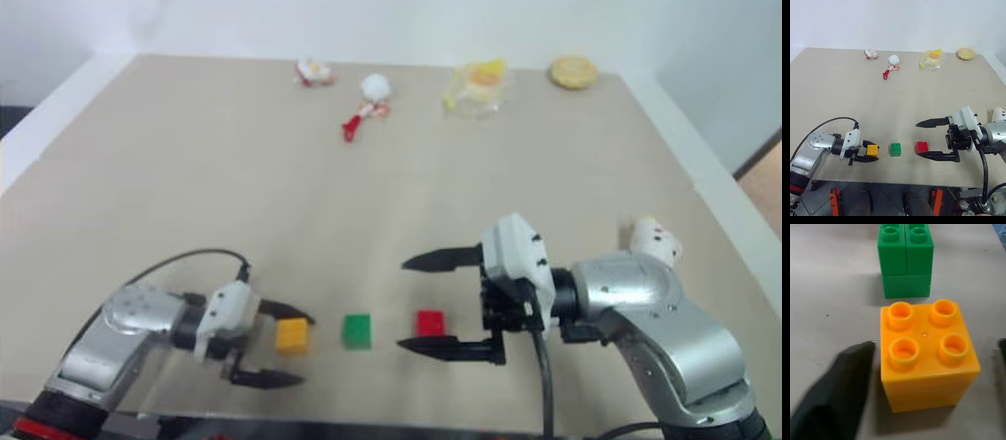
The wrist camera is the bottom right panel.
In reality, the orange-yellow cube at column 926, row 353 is 3 cm wide.
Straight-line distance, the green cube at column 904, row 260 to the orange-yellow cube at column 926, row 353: 6 cm.
